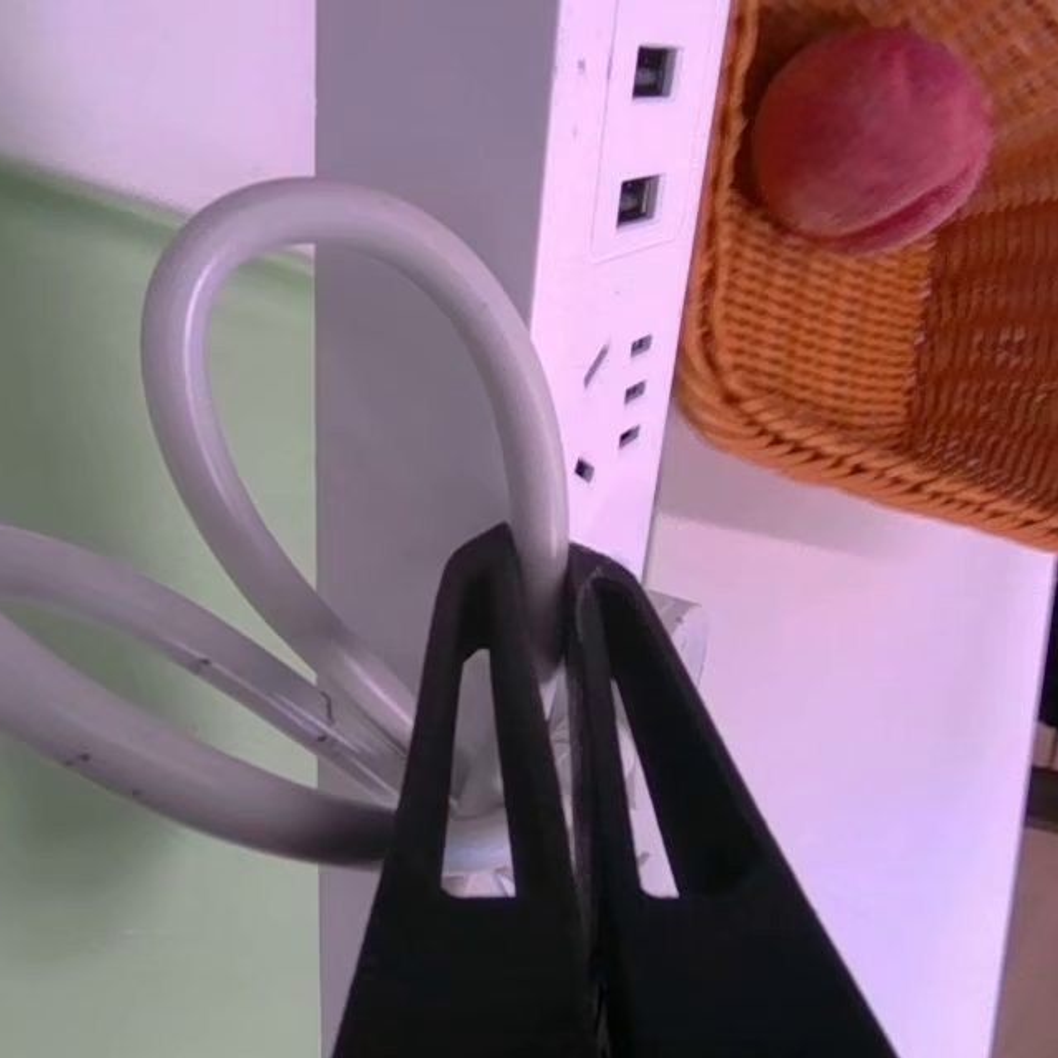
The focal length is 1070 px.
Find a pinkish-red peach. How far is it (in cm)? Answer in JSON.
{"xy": [870, 136], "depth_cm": 34.1}
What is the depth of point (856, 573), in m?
0.501
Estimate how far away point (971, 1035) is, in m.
0.627
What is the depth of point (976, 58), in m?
0.398
